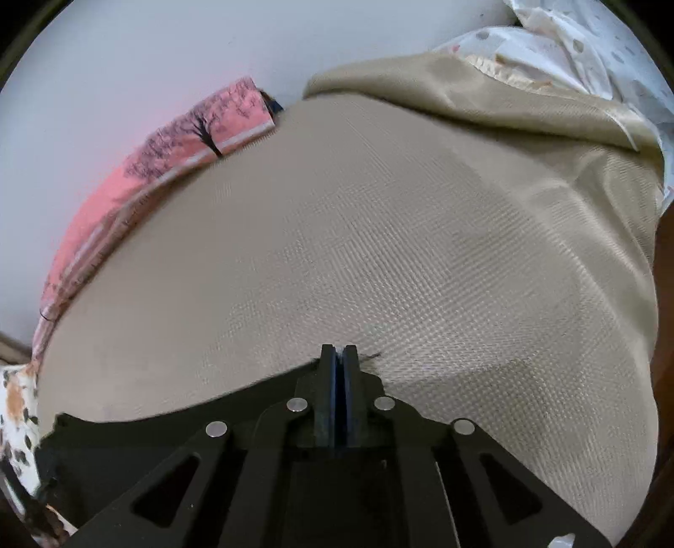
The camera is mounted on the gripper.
depth of the spot at pixel x=117, y=226
I need it in inches. Answer in JSON.
Answer:
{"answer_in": 11.5}
How far away does the spot at pixel x=538, y=154 sit from the point where this was shot? I need it in inches. Answer in JSON.
Answer:
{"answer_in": 8.0}
Report the depth value at the spot at pixel x=489, y=181. I need it in inches. Answer in JSON.
Answer:
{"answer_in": 6.4}
Along the viewing direction, how far away is the spot at pixel x=171, y=267? I need it in inches. Answer in JSON.
Answer:
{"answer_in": 9.3}
what is distance of the spot at pixel x=306, y=100 to the camera
I need it in inches. Answer in JSON.
Answer:
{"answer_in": 12.3}
If I'm looking through this camera, how far away is the spot at pixel x=203, y=251? I need it in inches. Answer in JSON.
Answer:
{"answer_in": 8.9}
For this image, determine the depth of the spot at pixel x=163, y=131. I need it in inches. Answer in JSON.
Answer:
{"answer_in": 10.3}
Measure how far the spot at pixel x=489, y=181 and the spot at pixel x=117, y=226 are from each other. I need it in inches. Answer in JSON.
Answer:
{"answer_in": 18.8}
